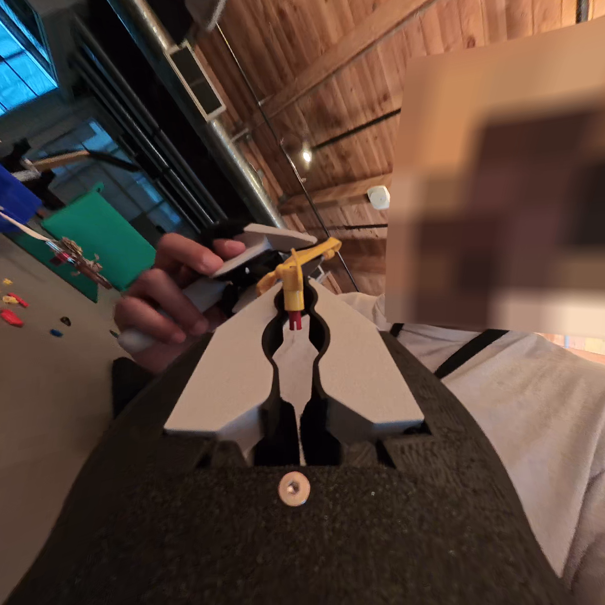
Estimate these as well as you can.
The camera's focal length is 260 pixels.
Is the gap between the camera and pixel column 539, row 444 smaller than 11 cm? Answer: no
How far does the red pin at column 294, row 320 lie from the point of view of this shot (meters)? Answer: It's 0.12 m away.
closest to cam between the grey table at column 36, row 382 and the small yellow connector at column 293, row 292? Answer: The small yellow connector is closer.
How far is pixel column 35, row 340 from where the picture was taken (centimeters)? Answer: The camera is 29 cm from pixel column 35, row 340.
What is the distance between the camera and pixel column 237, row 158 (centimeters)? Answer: I'd estimate 352 cm.
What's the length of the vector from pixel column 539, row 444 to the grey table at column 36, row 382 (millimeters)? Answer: They're about 453 mm apart.
